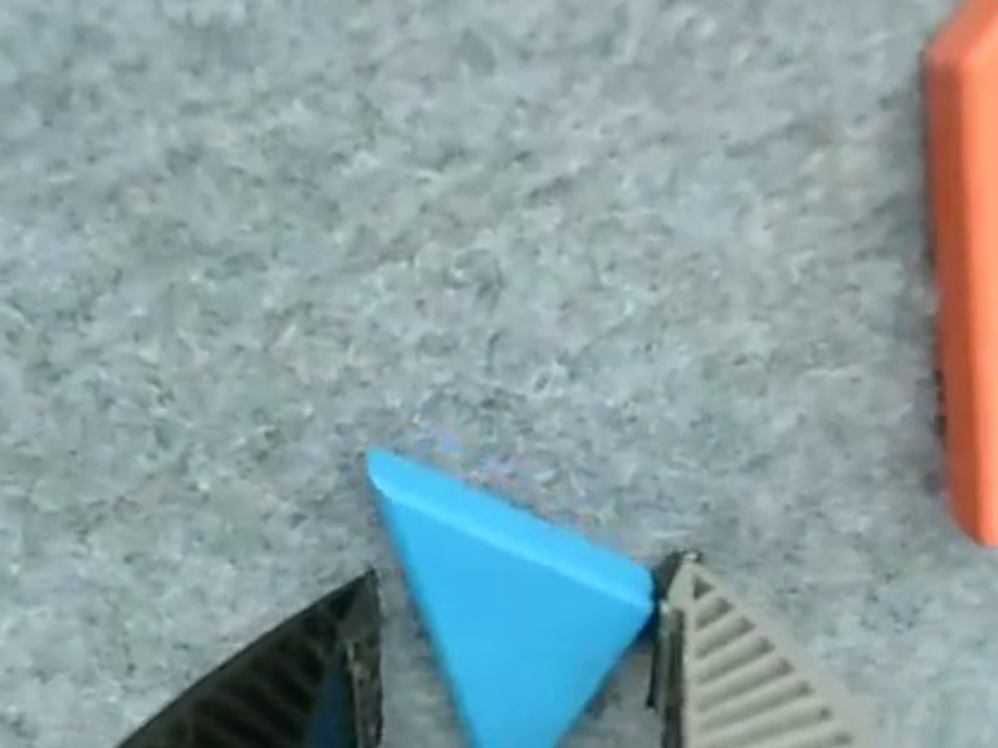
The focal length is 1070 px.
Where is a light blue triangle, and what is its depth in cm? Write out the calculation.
Location: (533, 611)
Edges: (428, 634), (626, 558)
Apparent size = sqrt((626 - 428)^2 + (634 - 558)^2) = 212 px
Physical size: about 2.3 cm
Depth = focal length * physical size / apparent size = 1070 * 2.3 / 212 = 11.6 cm
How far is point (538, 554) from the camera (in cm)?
11.1
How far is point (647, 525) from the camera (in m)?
0.118
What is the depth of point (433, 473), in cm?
11.4
